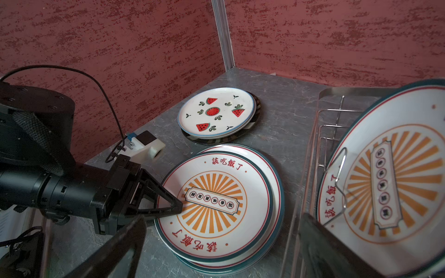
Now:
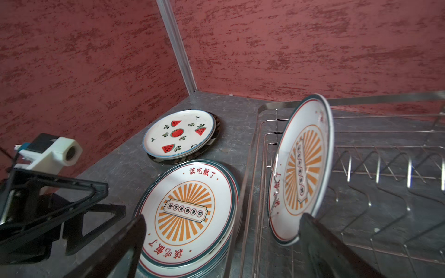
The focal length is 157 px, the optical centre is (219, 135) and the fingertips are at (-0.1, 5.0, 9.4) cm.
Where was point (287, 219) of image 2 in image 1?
[350, 240]
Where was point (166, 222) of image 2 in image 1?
[190, 211]
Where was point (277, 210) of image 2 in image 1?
[331, 222]
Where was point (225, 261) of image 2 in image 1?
[260, 263]
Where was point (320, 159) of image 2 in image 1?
[439, 180]
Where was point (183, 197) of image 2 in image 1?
[207, 187]
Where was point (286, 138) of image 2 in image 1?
[354, 136]
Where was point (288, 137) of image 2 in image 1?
[360, 135]
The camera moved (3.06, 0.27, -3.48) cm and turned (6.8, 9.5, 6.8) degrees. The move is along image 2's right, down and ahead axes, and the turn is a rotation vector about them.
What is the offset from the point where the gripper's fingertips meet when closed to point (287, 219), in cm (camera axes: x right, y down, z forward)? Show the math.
Match in image 1: (350, 240)
Lens distortion: small
Corrected for the turn = (350, 240) rotated by (-6.8, -9.5, -6.8) degrees = (330, 239)
Disparity in x = 330 − 287 = 43 px
Pixels from centre = 330 − 219 = 111 px
Depth = (focal length × move right − pixels from centre × move ahead) ÷ disparity = (157 × 3.06 − 111 × (-3.48)) ÷ 43 = (480.42 − (-386.28)) ÷ 43 = 866.7 ÷ 43 = 20.2 cm
Right of the camera ≈ 8.7 cm
Down from the camera ≈ 10.2 cm
Offset = (right, down, depth) − fingertips = (8.7, 10.2, 20.2) − (-0.1, 5.0, 9.4) = (8.8, 5.2, 10.8) cm
Between the fingers? no
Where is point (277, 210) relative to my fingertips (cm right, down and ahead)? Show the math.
Match in image 1: (331, 222)
Lens distortion: small
Corrected for the turn = (331, 222) rotated by (-6.8, -9.5, -6.8) degrees = (311, 225)
Disparity in x = 311 − 277 = 34 px
Pixels from centre = 311 − 219 = 92 px
Depth = (focal length × move right − pixels from centre × move ahead) ÷ disparity = (157 × 3.06 − 92 × (-3.48)) ÷ 34 = (480.42 − (-320.16)) ÷ 34 = 800.58 ÷ 34 = 23.5 cm
Right of the camera ≈ 8.6 cm
Down from the camera ≈ 10.6 cm
Offset = (right, down, depth) − fingertips = (8.6, 10.6, 23.5) − (-0.1, 5.0, 9.4) = (8.7, 5.6, 14.1) cm
Between the fingers? no
